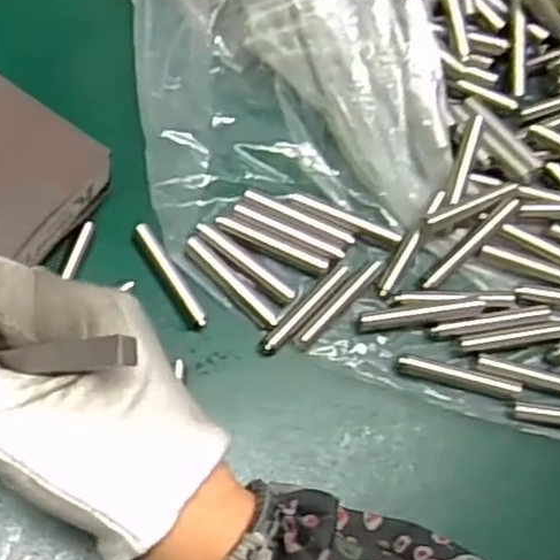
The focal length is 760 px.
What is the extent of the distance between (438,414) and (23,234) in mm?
174

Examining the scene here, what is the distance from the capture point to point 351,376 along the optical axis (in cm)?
30.8

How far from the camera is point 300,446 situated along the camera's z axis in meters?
0.29

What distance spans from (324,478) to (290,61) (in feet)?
0.57

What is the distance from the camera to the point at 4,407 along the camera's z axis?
0.634 ft

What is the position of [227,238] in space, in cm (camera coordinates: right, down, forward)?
(-2.3, -1.6, 31.9)

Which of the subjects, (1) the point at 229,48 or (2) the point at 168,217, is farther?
(1) the point at 229,48

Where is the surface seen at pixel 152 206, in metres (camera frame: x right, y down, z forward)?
(-0.052, -0.029, 0.312)

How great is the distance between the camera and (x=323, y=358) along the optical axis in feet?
1.02

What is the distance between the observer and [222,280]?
0.31m

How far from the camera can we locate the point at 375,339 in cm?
31.9

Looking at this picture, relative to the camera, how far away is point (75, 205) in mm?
292

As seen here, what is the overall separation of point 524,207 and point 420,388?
9.5cm

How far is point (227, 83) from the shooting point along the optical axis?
13.72 inches

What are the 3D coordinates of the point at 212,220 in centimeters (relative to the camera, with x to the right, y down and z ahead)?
(-2.9, -2.3, 32.0)

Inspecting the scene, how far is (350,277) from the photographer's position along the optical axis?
12.67 inches

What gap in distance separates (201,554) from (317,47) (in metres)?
0.21

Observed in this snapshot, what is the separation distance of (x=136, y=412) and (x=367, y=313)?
136 mm

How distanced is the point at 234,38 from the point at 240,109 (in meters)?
0.03
